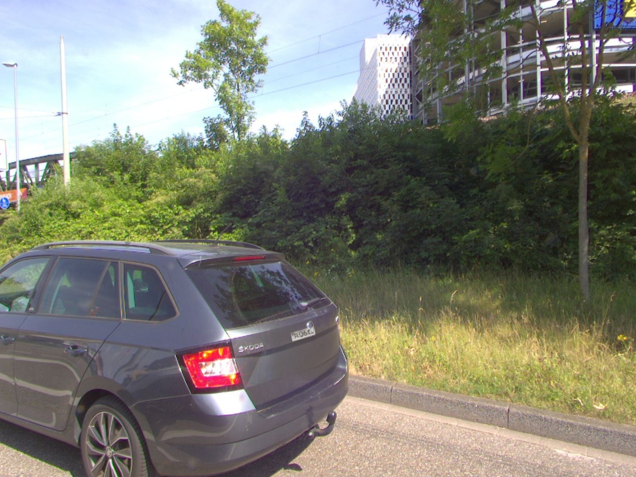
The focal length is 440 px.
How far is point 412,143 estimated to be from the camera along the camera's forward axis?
39.8ft

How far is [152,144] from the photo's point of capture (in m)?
23.1

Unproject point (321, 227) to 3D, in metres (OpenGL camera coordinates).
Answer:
(0.08, 0.25, -10.96)

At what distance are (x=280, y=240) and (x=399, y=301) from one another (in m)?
3.73

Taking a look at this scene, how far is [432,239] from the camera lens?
9.65m

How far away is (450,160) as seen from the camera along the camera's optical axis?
13.9 m

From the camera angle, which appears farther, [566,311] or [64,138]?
[64,138]

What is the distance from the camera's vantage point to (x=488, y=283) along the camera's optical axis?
355 inches

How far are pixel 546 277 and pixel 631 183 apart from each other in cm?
365

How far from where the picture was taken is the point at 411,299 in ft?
25.8

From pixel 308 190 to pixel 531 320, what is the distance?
6427mm

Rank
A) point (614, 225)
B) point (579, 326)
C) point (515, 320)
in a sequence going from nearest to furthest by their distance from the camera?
point (579, 326) < point (515, 320) < point (614, 225)

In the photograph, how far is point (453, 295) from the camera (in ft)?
25.0

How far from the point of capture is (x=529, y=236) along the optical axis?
31.5 ft

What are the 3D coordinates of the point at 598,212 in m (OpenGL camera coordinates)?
(6.48, 0.59, -10.44)

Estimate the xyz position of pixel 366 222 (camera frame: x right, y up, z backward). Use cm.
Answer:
(119, 39, -1113)

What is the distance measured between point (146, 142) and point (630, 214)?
2097 cm

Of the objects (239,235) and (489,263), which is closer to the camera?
(489,263)

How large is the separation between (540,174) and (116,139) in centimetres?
2308

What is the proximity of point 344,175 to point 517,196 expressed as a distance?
4.43 m

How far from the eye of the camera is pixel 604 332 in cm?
603

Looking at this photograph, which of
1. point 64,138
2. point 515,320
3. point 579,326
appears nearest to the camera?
point 579,326
